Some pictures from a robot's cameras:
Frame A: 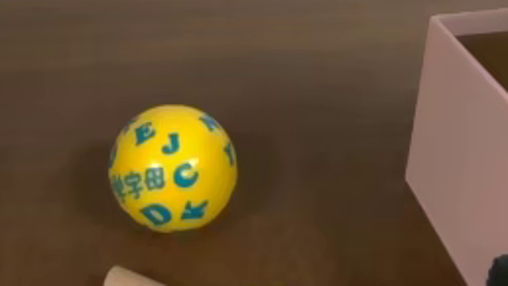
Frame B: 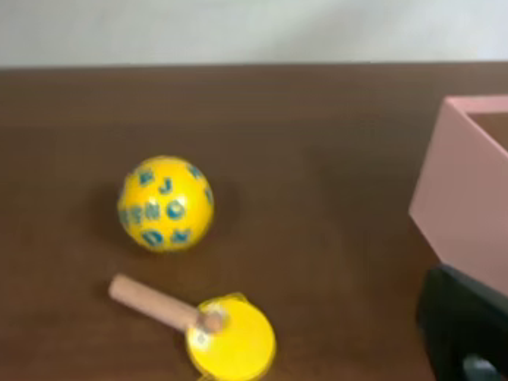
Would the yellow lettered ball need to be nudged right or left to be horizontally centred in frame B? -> right
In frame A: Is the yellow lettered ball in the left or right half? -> left
